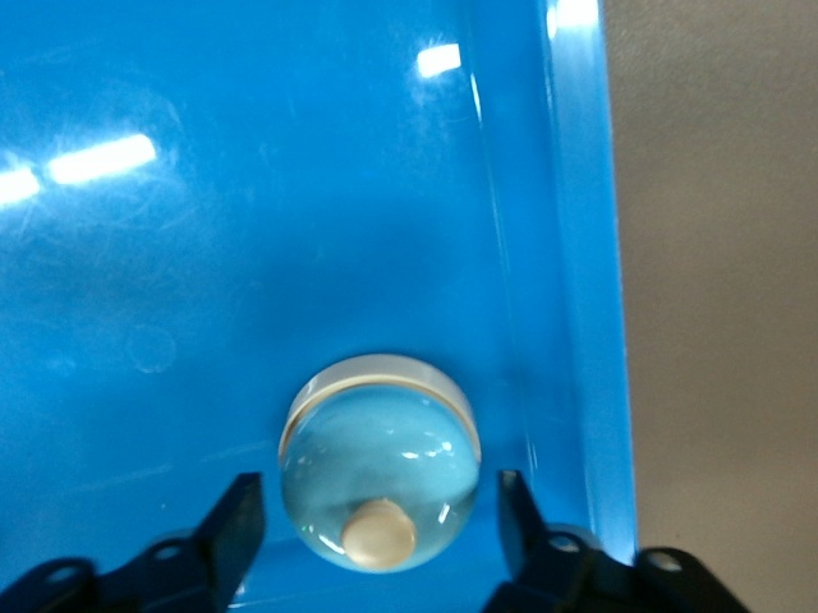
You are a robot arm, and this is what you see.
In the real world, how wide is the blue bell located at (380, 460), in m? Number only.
0.060
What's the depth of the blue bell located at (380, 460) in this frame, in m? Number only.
0.131
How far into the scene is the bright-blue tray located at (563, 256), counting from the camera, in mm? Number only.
124
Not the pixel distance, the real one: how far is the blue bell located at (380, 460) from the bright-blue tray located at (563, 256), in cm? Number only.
7.1
